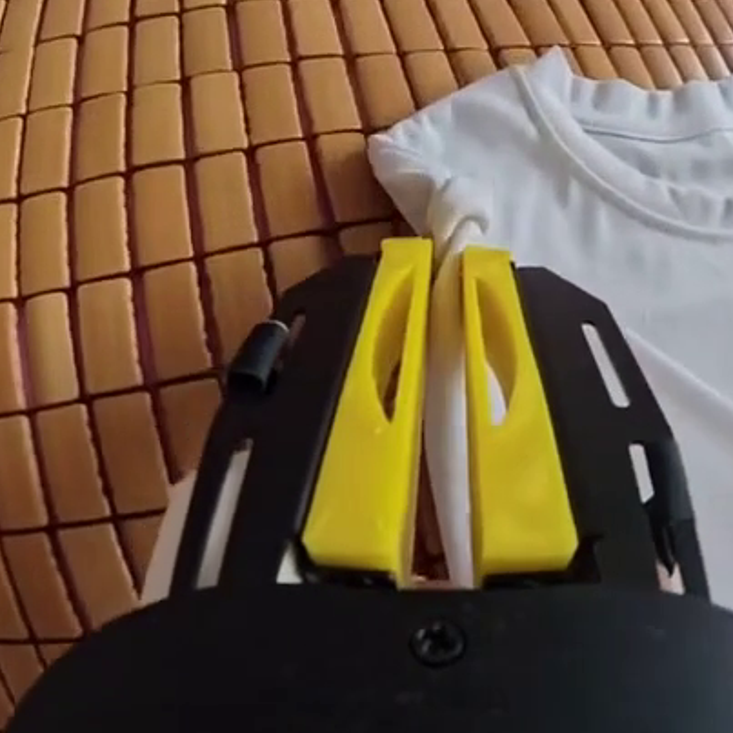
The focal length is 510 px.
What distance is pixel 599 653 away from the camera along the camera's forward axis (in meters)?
0.050

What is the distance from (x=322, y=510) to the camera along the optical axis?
0.074 metres

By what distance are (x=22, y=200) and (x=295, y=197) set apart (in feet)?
0.401

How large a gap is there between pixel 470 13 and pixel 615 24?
100mm

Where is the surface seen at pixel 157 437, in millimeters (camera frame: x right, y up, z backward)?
(-77, -28, -186)

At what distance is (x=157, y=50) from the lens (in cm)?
20.4

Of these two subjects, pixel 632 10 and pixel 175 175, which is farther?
pixel 632 10

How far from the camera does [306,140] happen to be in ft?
0.679

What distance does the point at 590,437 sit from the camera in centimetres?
7.6

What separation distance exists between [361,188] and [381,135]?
24 mm

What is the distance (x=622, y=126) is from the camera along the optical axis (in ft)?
0.731

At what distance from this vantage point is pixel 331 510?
74mm

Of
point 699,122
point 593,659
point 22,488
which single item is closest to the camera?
point 593,659

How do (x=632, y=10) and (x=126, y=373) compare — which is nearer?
(x=126, y=373)

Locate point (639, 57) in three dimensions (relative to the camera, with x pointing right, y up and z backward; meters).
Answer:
(0.162, 0.181, -0.239)

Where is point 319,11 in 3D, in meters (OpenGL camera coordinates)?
(-0.030, 0.173, -0.216)

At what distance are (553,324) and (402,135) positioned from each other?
14.1cm

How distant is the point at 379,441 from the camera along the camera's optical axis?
8.1cm

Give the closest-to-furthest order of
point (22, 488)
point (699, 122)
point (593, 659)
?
point (593, 659) < point (22, 488) < point (699, 122)

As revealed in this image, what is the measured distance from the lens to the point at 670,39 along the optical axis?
0.801 ft

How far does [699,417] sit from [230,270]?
0.216 meters

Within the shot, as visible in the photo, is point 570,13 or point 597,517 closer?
point 597,517
